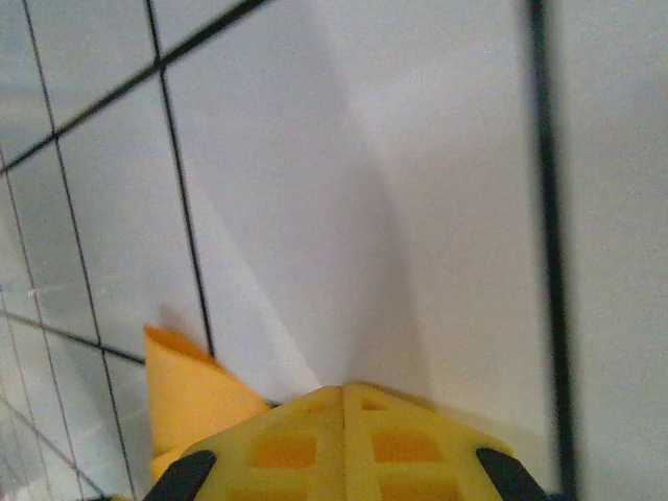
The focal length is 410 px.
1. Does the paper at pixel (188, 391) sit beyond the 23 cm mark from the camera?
No.
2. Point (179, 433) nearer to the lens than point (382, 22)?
No.
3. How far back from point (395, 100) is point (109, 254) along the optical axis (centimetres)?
9.6
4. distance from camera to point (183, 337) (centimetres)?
14.1
